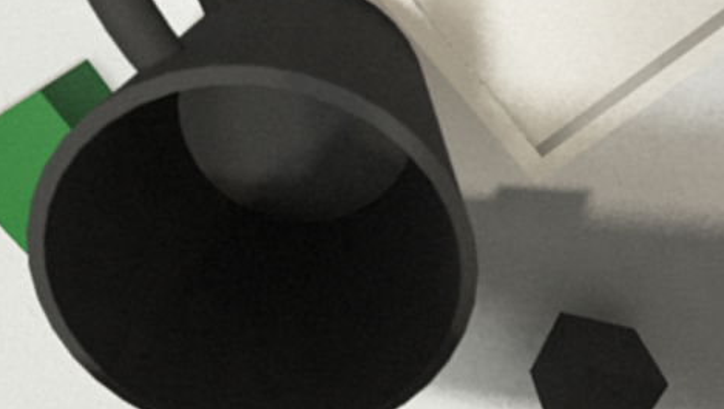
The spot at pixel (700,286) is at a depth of 23.1 centimetres.
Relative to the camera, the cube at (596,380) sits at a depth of 21.2 centimetres.
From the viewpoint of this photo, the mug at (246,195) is 21.0 centimetres away.
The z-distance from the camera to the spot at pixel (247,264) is 18.5 centimetres.
